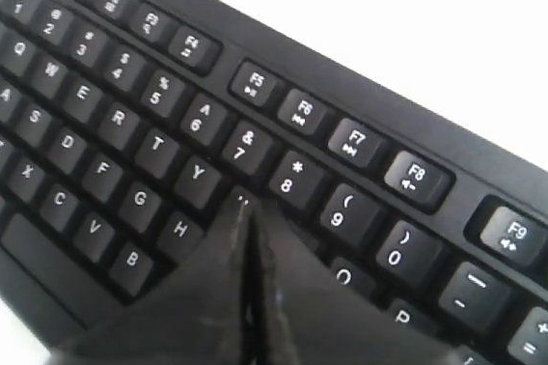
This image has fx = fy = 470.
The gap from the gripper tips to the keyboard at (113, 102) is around 8.9cm.
